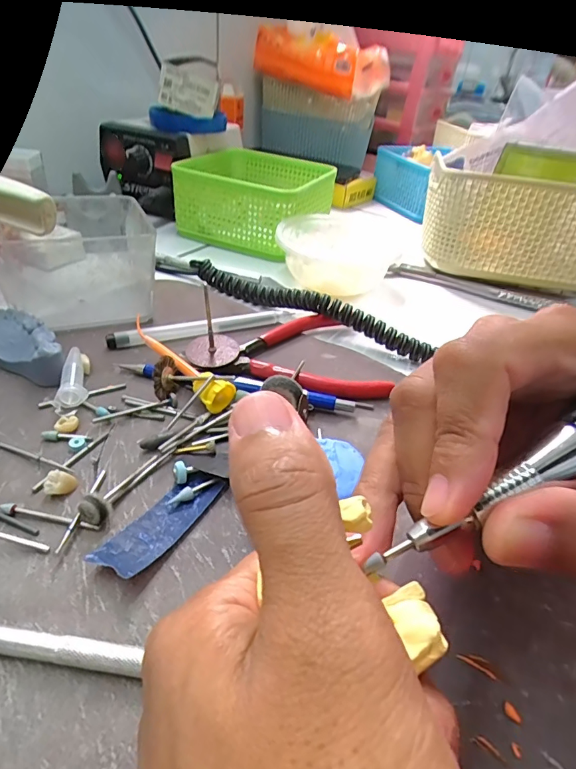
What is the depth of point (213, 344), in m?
0.25
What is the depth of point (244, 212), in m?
0.43
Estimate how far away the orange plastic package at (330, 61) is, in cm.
61.1
